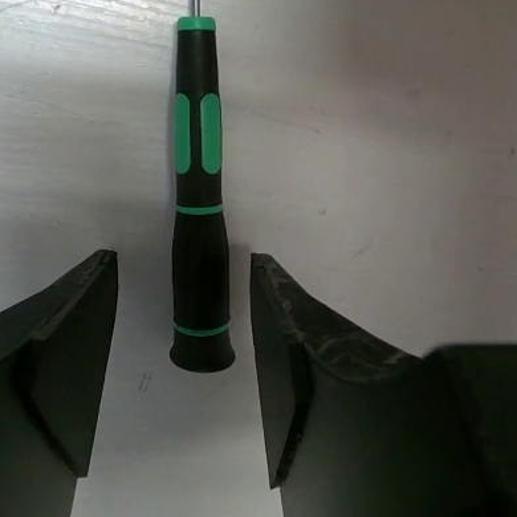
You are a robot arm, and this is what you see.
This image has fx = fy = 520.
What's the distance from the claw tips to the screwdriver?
1.0 inches
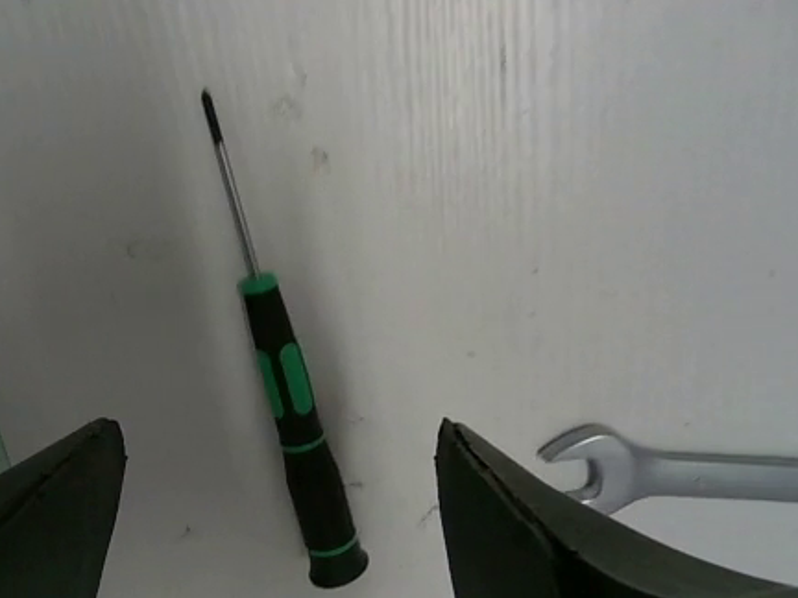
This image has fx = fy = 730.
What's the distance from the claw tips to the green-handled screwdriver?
3.3 inches
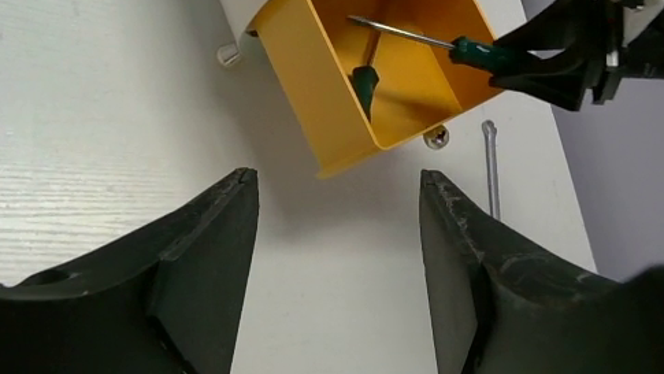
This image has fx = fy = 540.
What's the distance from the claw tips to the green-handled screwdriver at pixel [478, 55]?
13.3 inches
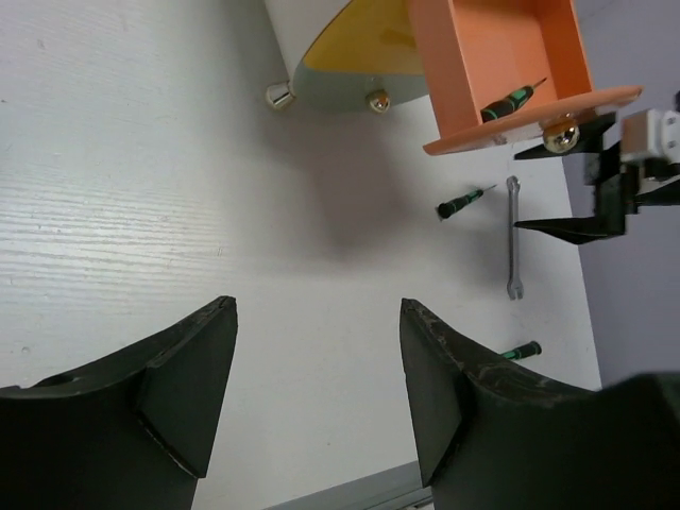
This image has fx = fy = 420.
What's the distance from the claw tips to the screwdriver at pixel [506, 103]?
8.4 inches
